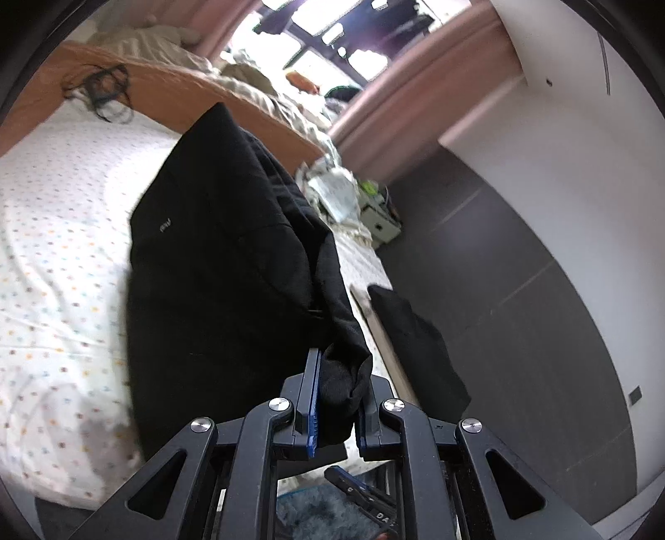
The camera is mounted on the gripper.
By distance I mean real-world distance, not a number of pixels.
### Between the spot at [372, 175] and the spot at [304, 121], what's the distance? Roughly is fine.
Approximately 41 in.

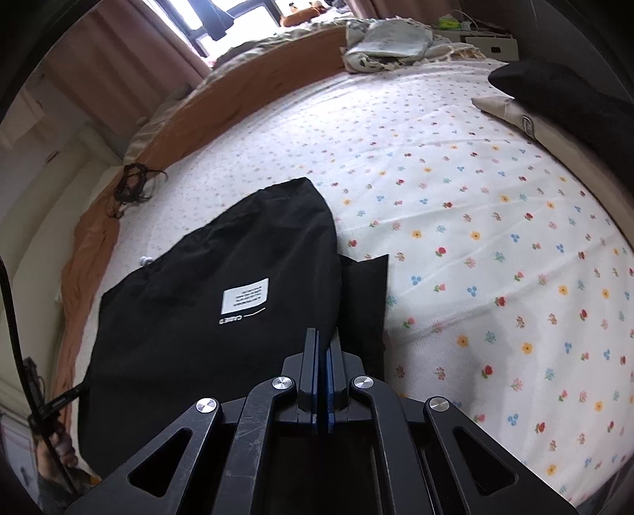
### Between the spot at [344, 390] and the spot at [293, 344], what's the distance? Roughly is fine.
Approximately 3 in.

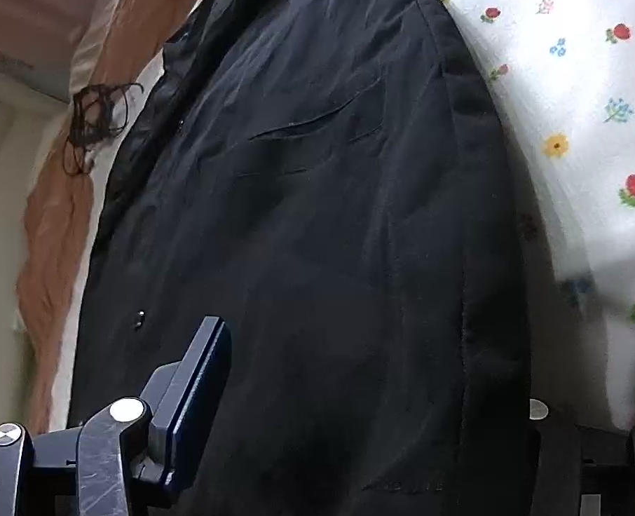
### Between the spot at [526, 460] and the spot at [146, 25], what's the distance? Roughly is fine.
Approximately 39 in.

